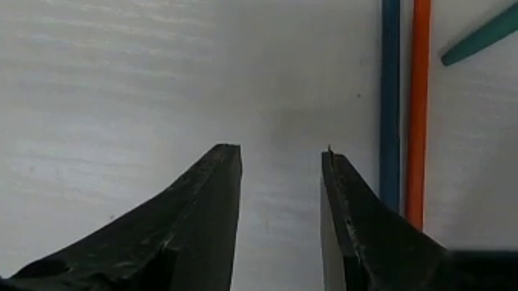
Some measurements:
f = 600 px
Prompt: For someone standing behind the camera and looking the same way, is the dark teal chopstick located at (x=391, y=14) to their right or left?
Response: Right.

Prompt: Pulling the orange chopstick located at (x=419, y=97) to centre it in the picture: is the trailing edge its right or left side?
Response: Right.

